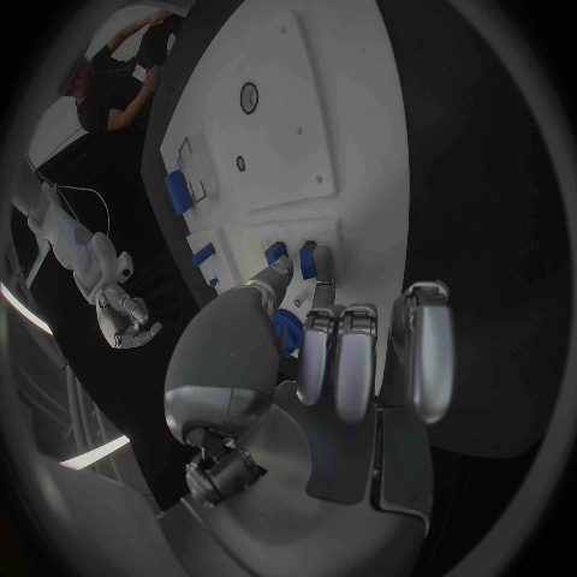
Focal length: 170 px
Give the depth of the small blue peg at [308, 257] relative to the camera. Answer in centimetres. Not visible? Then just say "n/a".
around 12.8 cm
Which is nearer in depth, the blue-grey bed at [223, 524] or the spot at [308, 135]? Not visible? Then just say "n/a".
n/a
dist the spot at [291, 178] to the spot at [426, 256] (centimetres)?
around 11.2 cm
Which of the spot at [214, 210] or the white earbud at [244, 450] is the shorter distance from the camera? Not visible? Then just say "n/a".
n/a
